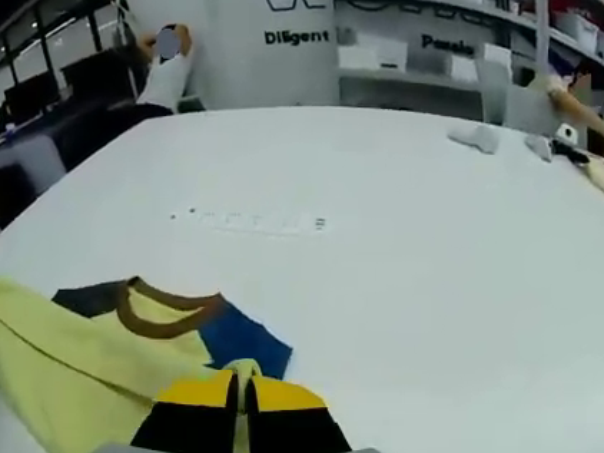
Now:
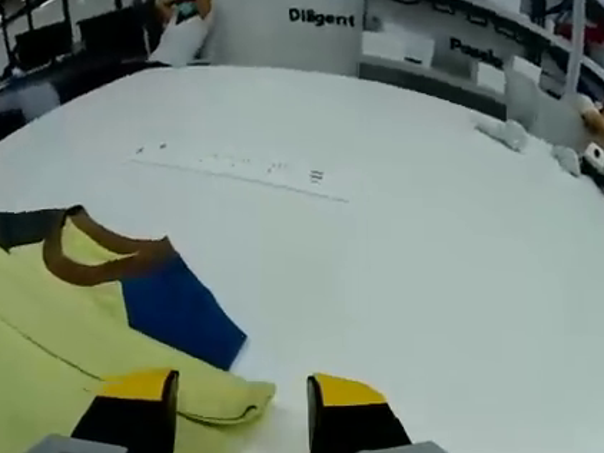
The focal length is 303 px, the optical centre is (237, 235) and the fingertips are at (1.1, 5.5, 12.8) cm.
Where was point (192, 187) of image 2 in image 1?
[226, 247]
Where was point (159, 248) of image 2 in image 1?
[216, 302]
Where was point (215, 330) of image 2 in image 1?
[270, 352]
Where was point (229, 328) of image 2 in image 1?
[280, 348]
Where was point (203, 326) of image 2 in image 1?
[263, 351]
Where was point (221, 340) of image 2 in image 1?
[275, 358]
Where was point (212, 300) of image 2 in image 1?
[266, 332]
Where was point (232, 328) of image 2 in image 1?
[282, 348]
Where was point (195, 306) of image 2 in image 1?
[254, 339]
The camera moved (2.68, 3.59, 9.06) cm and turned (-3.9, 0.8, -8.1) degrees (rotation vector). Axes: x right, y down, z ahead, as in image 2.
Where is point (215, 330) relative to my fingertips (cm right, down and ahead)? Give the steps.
Same point in image 1: (270, 352)
Lens distortion: too large to triangulate
Depth ≈ 17.4 cm
Right of the camera ≈ -1.3 cm
Down from the camera ≈ 5.7 cm
Offset = (right, down, depth) − fingertips = (-1.3, 5.7, 17.4) − (1.1, 5.5, 12.8) = (-2.4, 0.2, 4.6) cm
Between the fingers? no
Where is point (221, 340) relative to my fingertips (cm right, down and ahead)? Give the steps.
Same point in image 1: (275, 358)
Lens distortion: too large to triangulate
Depth ≈ 16.8 cm
Right of the camera ≈ -0.9 cm
Down from the camera ≈ 6.1 cm
Offset = (right, down, depth) − fingertips = (-0.9, 6.1, 16.8) − (1.1, 5.5, 12.8) = (-2.0, 0.6, 4.0) cm
Between the fingers? no
